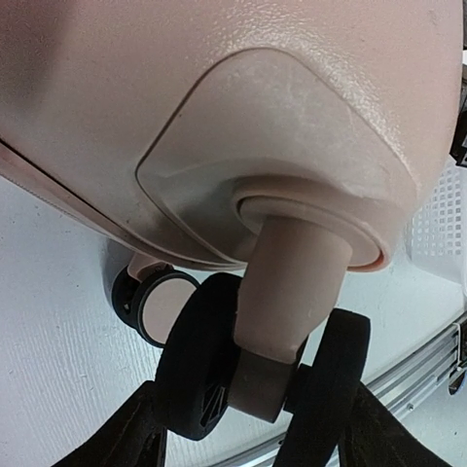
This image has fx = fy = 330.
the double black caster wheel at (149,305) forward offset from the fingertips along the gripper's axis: 9.8cm.
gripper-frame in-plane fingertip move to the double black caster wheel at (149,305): Left by 6.7cm; down by 4.3cm.
